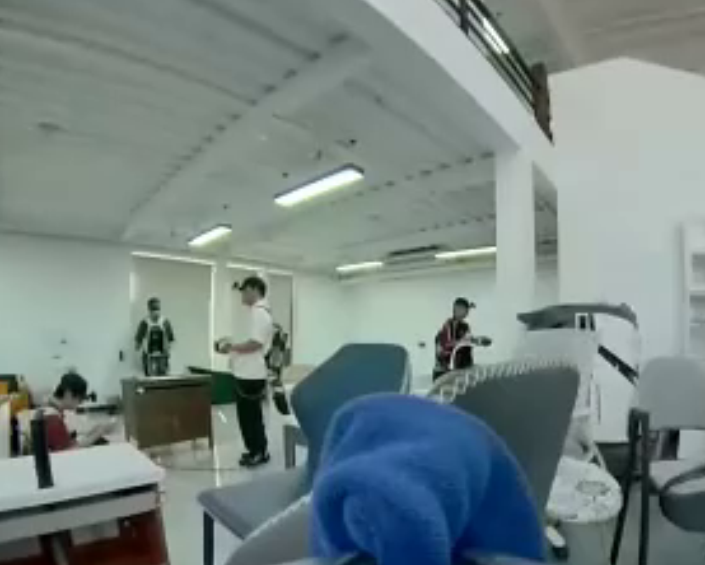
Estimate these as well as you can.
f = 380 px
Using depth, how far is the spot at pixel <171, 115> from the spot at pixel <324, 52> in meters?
1.39
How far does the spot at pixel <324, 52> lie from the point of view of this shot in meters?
2.34
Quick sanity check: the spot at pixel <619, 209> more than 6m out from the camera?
No
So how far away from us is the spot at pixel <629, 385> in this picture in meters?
1.86
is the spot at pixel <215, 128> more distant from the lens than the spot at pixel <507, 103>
Yes
